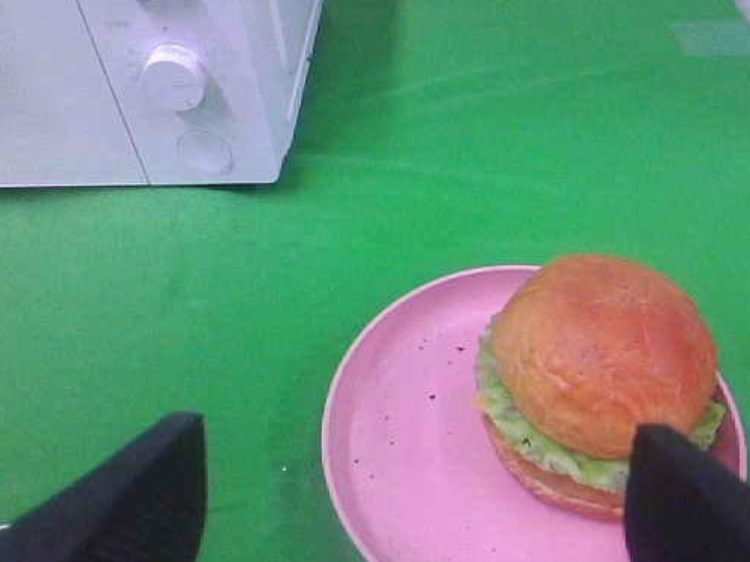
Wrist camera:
**Suppose a robot must pull the white dial knob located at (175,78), not push it, so it ends up further off-centre in the image. Which side of the white dial knob should the gripper hold, left or right?**
left

**The burger lands on which side, left or right, if the image is flipped side-to-side?**
left

**If the wrist rolled 180 degrees so the camera is upside down, would the burger show up to the right or left of the round button located at (202,152)?**
left

**Cropping slivers off the image's lower edge, which object is lost sooner, the burger or the white dial knob?**
the burger

**Cropping slivers off the image's lower edge, which object is lost sooner, the round button located at (202,152) or the burger?**
the burger

**To centre the round button located at (202,152) in the shot, which way should the camera pan, left or right?**
left

